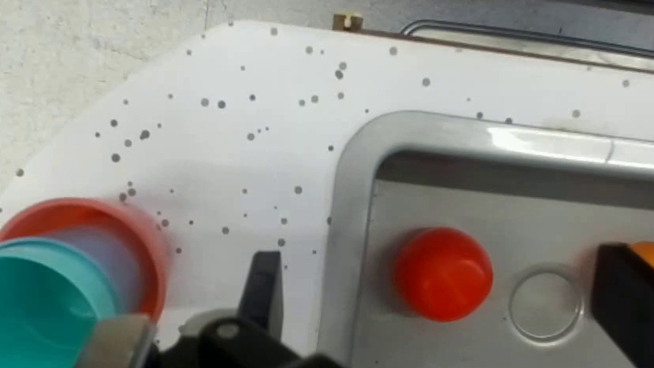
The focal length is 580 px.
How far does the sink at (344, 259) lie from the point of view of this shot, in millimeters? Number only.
233
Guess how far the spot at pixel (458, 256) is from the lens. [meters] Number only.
0.273
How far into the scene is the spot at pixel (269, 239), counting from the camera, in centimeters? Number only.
23.1
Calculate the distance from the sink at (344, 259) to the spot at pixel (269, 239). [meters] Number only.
0.031
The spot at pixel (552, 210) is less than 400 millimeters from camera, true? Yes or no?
Yes
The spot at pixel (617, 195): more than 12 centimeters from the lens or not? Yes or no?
Yes
